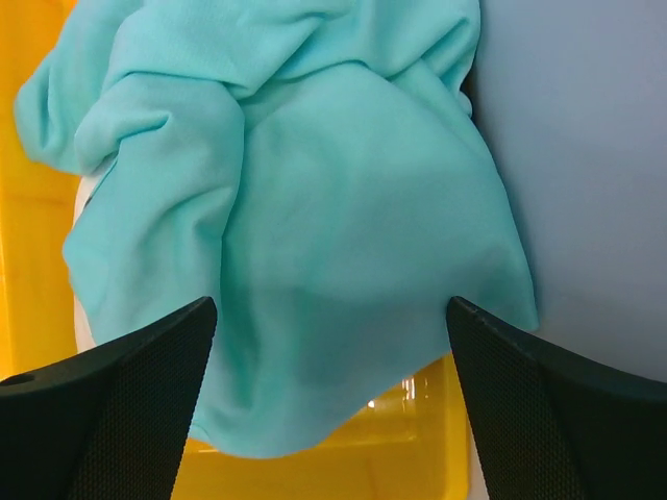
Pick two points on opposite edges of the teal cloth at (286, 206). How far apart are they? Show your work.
Physical size: about 19.0 cm
Edge pixels: (63, 250), (494, 167)
Apparent size = sqrt((494 - 63)^2 + (250 - 167)^2) = 439 px
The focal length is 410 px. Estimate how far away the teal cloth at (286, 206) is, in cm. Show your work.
Distance from the camera = focal length * physical size / apparent size = 410 * 19.0 / 439 = 17.7 cm
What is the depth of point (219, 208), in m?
0.15
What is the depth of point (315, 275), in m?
0.16
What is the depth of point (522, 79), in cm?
15.1
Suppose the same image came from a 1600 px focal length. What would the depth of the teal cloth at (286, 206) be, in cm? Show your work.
Distance from the camera = focal length * physical size / apparent size = 1600 * 19.0 / 439 = 69.2 cm
